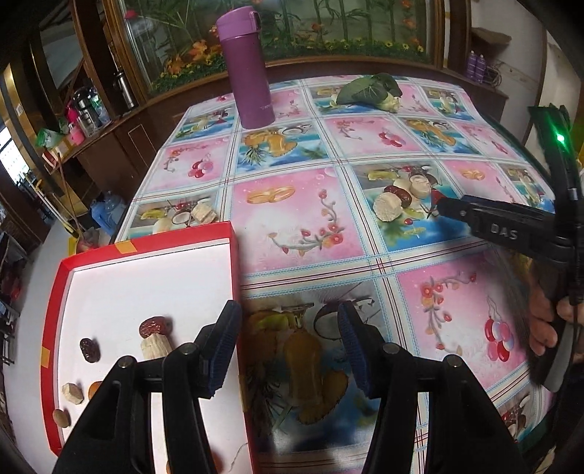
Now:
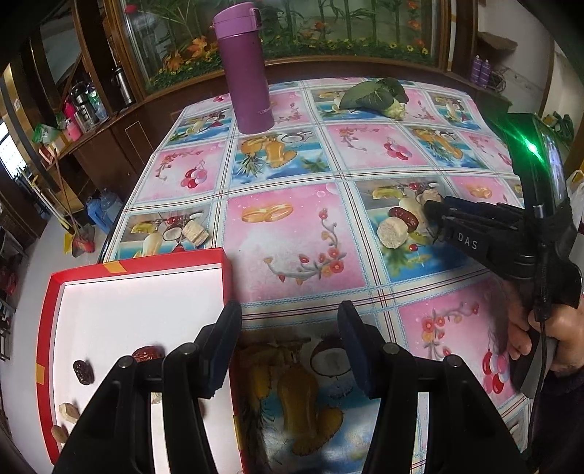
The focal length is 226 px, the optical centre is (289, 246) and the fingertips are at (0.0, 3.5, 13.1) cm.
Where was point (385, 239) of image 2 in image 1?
[381, 213]
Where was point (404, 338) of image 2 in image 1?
[404, 303]
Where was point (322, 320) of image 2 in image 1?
[324, 286]
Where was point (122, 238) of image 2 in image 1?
[132, 223]
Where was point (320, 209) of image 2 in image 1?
[320, 190]
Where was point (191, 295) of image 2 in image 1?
[199, 268]
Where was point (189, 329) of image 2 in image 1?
[198, 298]
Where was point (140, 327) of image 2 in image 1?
[149, 301]
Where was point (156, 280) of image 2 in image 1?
[165, 258]
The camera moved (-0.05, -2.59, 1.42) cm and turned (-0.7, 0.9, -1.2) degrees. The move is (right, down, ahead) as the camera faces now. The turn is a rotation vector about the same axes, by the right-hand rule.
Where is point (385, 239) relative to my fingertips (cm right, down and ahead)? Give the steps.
In image 1: (381, 213)
Lens distortion: small
Without the rotation = (381, 213) rotated by (0.7, -0.9, 1.2) degrees = (378, 212)
Disparity in y = 212 − 239 = -27 px
Pixels from centre = 212 − 246 = -34 px
Depth = (focal length × move down − pixels from centre × move ahead) ÷ disparity = (226 × (-2.59) − (-34) × 1.42) ÷ (-27) = (-585.34 − (-48.28)) ÷ (-27) = -537.06 ÷ (-27) = 19.9 cm
Right of the camera ≈ 9.1 cm
Down from the camera ≈ -0.7 cm
Offset = (right, down, depth) − fingertips = (9.1, -0.7, 19.9) − (0.0, 3.5, 13.1) = (9.1, -4.2, 6.8) cm
Between the fingers? no
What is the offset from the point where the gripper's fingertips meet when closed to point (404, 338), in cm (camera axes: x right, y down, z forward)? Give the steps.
In image 1: (404, 303)
Lens distortion: too large to triangulate
Estimated depth ≈ 14.7 cm
Right of the camera ≈ 8.9 cm
Down from the camera ≈ 7.1 cm
Offset = (right, down, depth) − fingertips = (8.9, 7.1, 14.7) − (0.0, 3.5, 13.1) = (8.9, 3.6, 1.6) cm
Between the fingers? no
